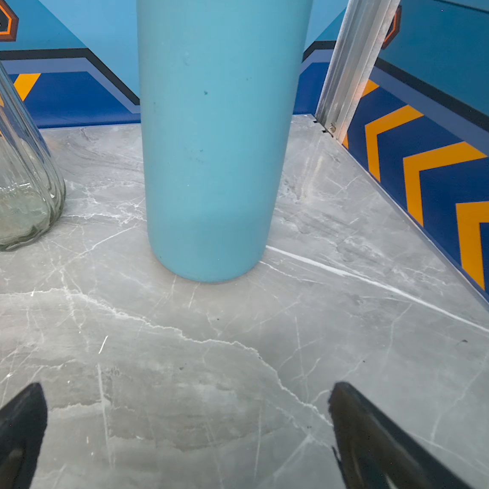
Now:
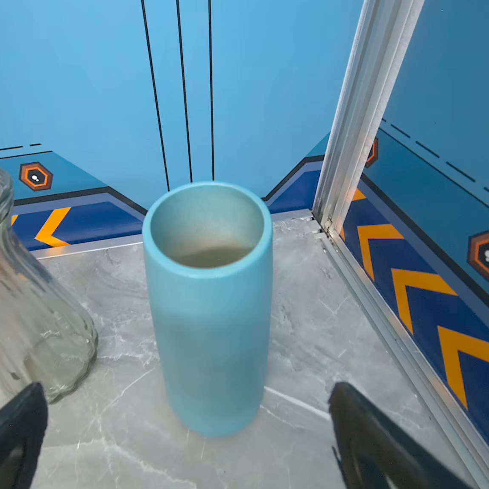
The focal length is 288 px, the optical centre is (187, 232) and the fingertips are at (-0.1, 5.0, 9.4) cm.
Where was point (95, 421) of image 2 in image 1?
[57, 272]
